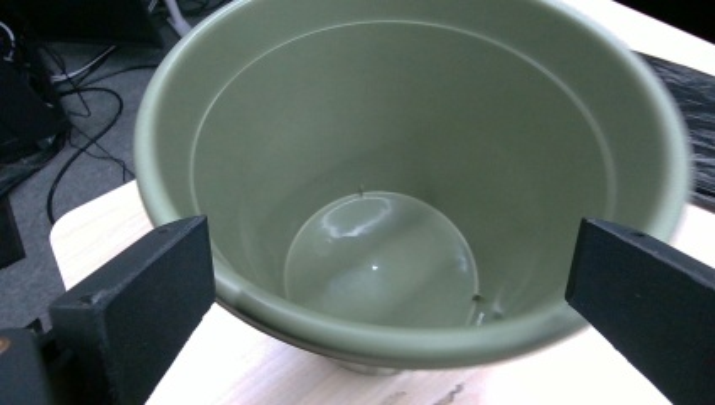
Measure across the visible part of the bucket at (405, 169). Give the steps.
Actual size ≈ 20.9 cm
Opposite edges: (139, 183), (687, 183)
Apparent size = 687 - 139 = 548 px
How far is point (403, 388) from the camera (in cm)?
26.7
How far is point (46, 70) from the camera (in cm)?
143.4
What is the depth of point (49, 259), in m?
1.08
